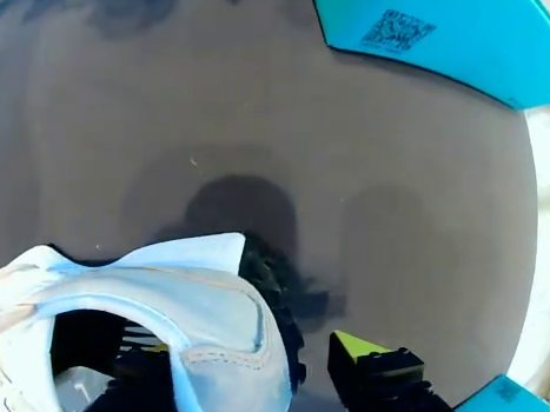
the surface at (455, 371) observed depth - 18 cm
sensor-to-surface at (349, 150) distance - 16 cm
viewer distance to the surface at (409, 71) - 17 cm
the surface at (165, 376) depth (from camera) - 6 cm
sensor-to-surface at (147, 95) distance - 14 cm
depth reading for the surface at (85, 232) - 14 cm
